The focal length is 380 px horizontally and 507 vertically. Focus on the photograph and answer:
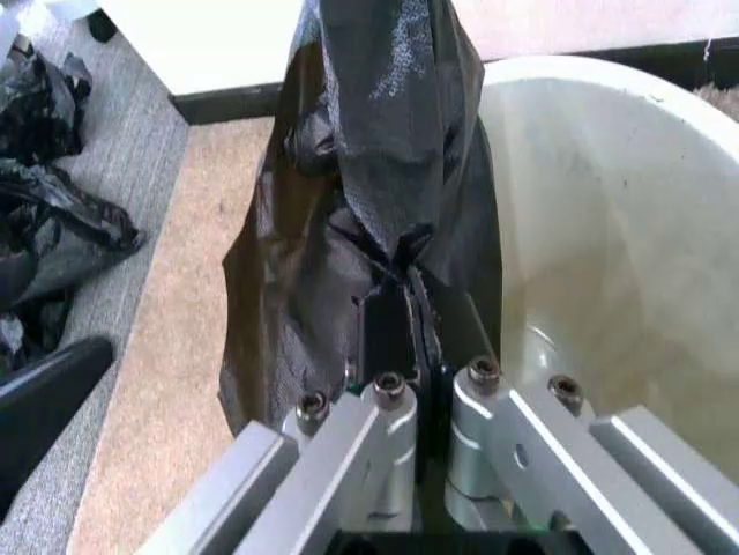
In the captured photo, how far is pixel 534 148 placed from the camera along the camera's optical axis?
24.6cm

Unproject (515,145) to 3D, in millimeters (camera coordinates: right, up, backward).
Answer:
(98, 67, -247)

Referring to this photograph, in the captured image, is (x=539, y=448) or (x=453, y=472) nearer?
(x=539, y=448)

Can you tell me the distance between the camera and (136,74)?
840 mm

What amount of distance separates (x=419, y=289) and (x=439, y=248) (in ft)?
0.086

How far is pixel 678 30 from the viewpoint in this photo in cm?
40.2

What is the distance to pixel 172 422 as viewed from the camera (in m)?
0.542

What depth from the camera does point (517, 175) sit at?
0.264 meters

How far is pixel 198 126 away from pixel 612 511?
79.1 cm

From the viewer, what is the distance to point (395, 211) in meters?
0.127

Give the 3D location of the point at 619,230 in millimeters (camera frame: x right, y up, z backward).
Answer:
(168, 25, -248)

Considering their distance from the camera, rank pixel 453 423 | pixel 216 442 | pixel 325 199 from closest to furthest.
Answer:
1. pixel 453 423
2. pixel 325 199
3. pixel 216 442

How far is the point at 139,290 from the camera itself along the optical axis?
2.117 feet

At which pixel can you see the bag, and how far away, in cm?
(359,221), 13.2 cm

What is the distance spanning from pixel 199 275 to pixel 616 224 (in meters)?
0.571

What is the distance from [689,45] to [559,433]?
519mm

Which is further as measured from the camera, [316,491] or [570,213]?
[570,213]

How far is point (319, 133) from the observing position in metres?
0.150
